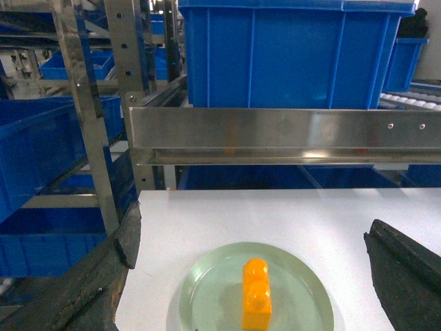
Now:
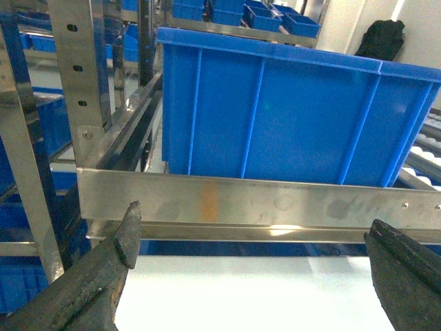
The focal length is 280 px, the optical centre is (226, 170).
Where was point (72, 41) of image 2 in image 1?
[120, 25]
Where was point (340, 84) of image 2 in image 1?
[315, 24]
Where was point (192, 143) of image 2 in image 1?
[209, 82]
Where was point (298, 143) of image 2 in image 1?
[290, 76]
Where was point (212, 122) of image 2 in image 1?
[222, 64]
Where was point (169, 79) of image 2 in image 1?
[189, 36]
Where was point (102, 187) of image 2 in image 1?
[147, 121]
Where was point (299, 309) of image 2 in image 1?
[308, 219]
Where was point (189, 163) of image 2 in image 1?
[208, 99]
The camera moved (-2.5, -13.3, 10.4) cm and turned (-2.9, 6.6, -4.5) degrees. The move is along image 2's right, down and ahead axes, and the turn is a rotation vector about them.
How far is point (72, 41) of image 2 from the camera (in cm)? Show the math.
Same point in image 1: (120, 25)
Lens distortion: small
Corrected for the turn = (120, 25) rotated by (2.9, -6.6, 4.5) degrees = (91, -12)
Shift in y = -12 − 41 = -53 px
Pixels from centre = -12 − 170 = -182 px
Depth = (focal length × move down − pixels from centre × move ahead) / shift = (280 × (-13.3) − (-182) × 10.4) / (-53) = (-3724 − (-1892.8)) / (-53) = -1831.2 / (-53) = 34.6 cm
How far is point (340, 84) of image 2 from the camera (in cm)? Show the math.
Same point in image 1: (315, 24)
Lens distortion: small
Corrected for the turn = (315, 24) rotated by (2.9, -6.6, 4.5) degrees = (294, 17)
Shift in y = 17 − 84 = -67 px
Pixels from centre = 17 − 170 = -153 px
Depth = (focal length × move down − pixels from centre × move ahead) / shift = (280 × (-13.3) − (-153) × 10.4) / (-67) = (-3724 − (-1591.2)) / (-67) = -2132.8 / (-67) = 31.8 cm
